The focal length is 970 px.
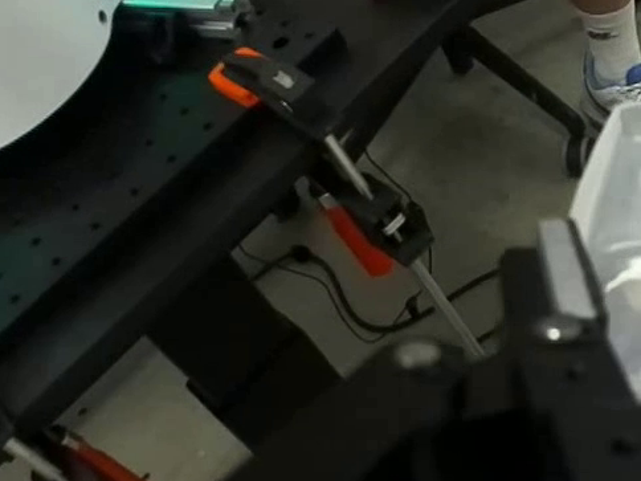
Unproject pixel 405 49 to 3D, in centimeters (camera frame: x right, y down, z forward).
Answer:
(4.6, -10.2, 51.4)

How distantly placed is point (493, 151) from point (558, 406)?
5.285ft

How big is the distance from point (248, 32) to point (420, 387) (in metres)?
0.465

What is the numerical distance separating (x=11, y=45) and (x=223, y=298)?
0.194m

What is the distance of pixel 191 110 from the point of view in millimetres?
533

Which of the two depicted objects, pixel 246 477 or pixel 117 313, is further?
pixel 117 313

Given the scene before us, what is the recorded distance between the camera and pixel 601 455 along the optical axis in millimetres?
94

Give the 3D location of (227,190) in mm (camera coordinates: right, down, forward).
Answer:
(-46, -26, 503)

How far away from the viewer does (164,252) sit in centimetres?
49.5

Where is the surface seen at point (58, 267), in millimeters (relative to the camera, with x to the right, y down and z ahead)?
(-126, 12, 500)

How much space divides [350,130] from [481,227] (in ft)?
3.641

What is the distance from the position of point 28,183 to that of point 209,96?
0.363ft

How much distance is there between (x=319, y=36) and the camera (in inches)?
20.79

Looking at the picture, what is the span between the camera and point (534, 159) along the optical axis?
1626 millimetres

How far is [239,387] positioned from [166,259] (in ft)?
0.614

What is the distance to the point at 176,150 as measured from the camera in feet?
1.696

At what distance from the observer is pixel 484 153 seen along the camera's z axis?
5.540ft

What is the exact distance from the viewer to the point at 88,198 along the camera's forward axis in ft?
1.718

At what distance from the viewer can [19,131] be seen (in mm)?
543
